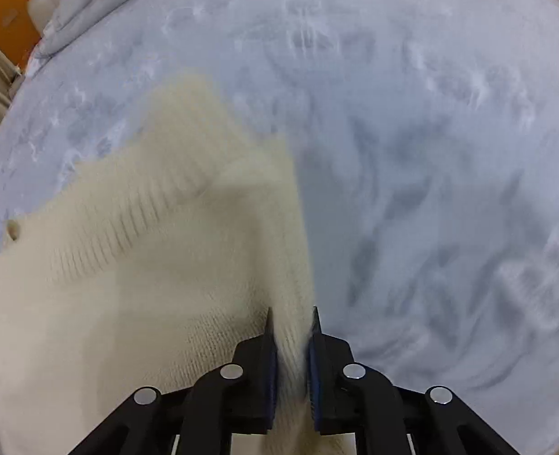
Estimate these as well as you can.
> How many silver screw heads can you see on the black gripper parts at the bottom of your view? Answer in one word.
Four
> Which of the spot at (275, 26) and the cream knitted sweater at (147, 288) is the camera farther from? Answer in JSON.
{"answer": "spot at (275, 26)"}
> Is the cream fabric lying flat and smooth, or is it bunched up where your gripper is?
It is bunched up into a raised fold at the gripper.
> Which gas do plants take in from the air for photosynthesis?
Carbon dioxide
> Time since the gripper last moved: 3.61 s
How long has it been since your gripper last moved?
3.61 s
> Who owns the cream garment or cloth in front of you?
I can't tell from the photo.
